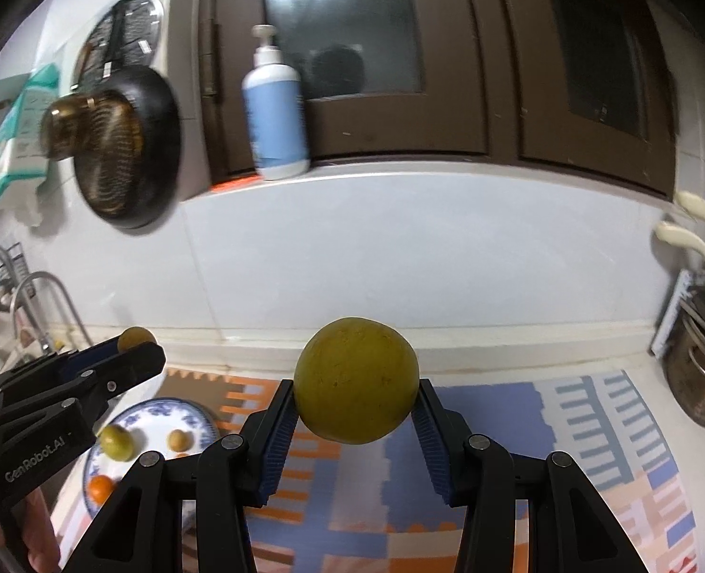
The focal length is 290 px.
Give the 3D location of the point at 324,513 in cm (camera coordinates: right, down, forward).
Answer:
(-2.7, 20.5, 20.6)

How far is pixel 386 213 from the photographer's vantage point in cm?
29.0

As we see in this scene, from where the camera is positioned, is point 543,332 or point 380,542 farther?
point 543,332

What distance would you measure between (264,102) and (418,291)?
0.270 meters

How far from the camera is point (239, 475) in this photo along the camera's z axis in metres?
0.063

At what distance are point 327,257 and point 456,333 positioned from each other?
0.598 ft

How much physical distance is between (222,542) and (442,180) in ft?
0.988

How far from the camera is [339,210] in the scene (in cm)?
29.5

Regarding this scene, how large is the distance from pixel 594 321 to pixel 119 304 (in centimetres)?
76.6

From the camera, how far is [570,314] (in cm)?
31.6

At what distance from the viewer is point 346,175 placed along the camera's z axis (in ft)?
0.915

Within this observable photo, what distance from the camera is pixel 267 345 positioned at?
0.377 metres

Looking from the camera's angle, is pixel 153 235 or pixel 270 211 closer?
pixel 270 211

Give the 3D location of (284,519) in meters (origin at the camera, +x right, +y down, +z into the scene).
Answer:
(-0.063, 0.211, 0.200)

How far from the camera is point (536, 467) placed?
0.061m

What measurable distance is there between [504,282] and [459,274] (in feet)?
0.191

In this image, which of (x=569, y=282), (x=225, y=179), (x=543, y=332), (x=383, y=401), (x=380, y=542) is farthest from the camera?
(x=225, y=179)

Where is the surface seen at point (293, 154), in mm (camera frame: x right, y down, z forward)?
(-63, -141, 287)

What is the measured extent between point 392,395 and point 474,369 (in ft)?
0.999

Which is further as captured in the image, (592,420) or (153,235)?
(153,235)

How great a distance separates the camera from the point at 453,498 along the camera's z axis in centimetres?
5.9

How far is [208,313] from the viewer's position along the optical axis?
1.237ft

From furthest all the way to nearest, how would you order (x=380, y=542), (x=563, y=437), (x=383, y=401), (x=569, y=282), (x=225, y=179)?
1. (x=225, y=179)
2. (x=569, y=282)
3. (x=563, y=437)
4. (x=380, y=542)
5. (x=383, y=401)
